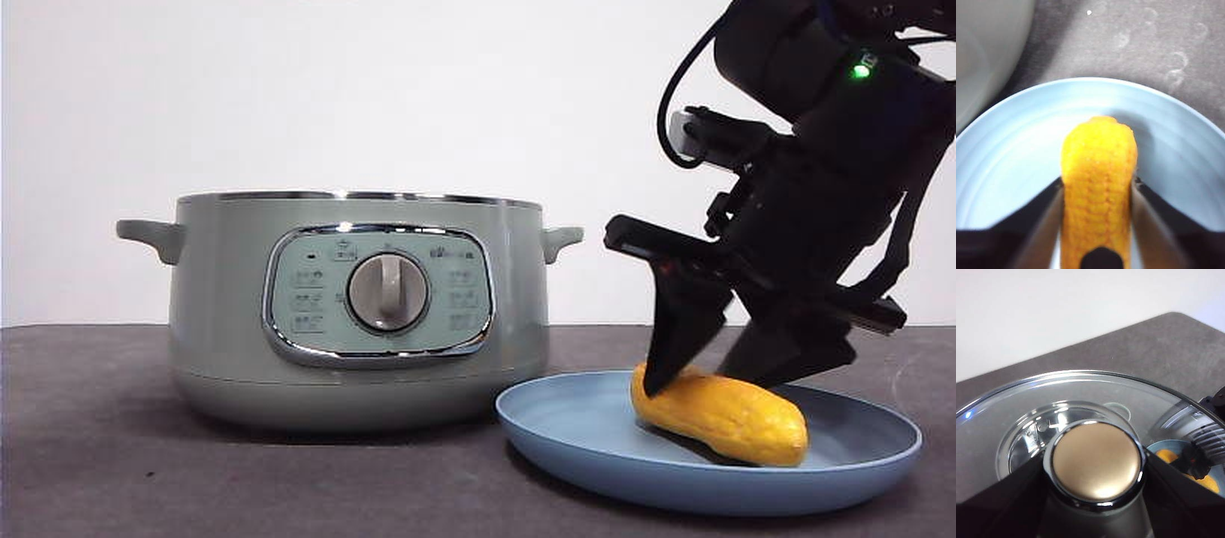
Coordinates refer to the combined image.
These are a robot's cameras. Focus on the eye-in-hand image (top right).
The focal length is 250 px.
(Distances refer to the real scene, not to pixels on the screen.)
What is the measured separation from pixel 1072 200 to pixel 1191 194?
0.220ft

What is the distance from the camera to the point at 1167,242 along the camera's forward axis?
0.268 feet

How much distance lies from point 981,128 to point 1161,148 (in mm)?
110

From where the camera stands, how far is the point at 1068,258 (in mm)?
109

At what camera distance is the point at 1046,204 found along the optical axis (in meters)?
0.10

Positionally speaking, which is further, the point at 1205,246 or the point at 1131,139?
the point at 1131,139

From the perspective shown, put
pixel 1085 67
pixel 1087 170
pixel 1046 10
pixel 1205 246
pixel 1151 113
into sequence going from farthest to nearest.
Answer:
1. pixel 1046 10
2. pixel 1085 67
3. pixel 1151 113
4. pixel 1087 170
5. pixel 1205 246

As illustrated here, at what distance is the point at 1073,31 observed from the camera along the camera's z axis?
186 mm

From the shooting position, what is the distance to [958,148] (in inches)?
6.24

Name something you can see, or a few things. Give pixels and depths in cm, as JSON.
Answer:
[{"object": "corn", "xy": [1099, 168], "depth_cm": 11.4}, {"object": "plate", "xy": [998, 168], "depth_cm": 16.8}]

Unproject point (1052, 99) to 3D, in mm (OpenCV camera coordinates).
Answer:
(-23, -21, 155)

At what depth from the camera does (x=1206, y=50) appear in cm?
15.6

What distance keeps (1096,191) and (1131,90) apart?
0.06m

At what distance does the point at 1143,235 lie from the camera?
0.10 metres

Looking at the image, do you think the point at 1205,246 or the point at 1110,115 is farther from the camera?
the point at 1110,115

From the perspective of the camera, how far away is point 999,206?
0.17 m

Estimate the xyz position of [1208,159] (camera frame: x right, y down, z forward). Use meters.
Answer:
(0.062, 0.013, 0.132)

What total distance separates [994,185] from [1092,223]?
88 millimetres
